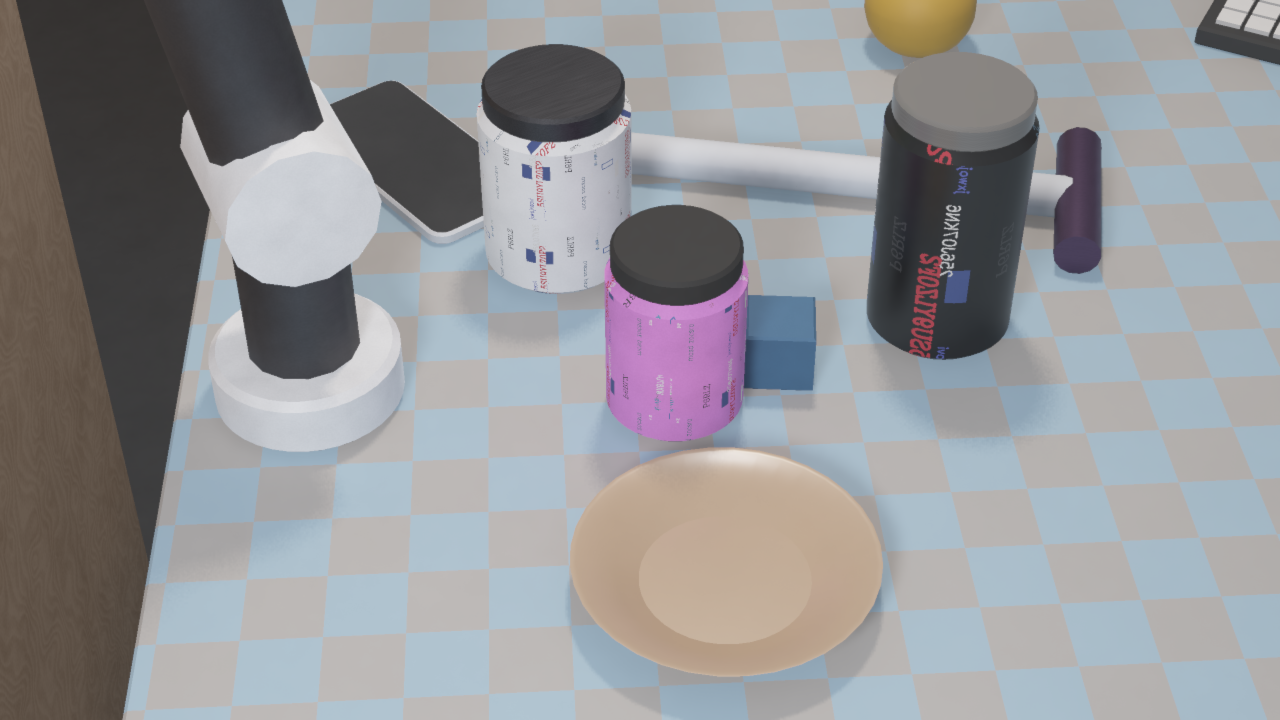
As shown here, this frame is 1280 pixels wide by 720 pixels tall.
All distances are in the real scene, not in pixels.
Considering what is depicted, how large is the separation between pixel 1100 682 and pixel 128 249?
1.88 metres

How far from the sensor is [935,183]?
3.312 ft

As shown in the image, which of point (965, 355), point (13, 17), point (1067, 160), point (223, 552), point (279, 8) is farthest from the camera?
point (13, 17)

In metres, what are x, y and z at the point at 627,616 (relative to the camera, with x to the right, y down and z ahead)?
(-0.006, 0.120, 0.935)

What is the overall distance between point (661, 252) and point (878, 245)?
0.464 ft

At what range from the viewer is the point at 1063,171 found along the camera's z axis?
1.19m

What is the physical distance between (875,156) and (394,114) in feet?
0.99

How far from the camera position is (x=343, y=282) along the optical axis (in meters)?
1.01

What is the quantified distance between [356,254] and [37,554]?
2.174ft

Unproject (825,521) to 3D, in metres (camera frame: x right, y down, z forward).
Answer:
(0.091, 0.079, 0.980)

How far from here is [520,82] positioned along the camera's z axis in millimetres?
1081

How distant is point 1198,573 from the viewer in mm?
971

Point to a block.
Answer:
(780,342)

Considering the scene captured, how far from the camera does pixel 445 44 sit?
4.367 feet

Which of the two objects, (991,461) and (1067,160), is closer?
(991,461)

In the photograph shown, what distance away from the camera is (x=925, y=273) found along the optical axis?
41.24 inches

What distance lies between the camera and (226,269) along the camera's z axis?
1.15 meters

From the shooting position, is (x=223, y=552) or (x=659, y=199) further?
(x=659, y=199)
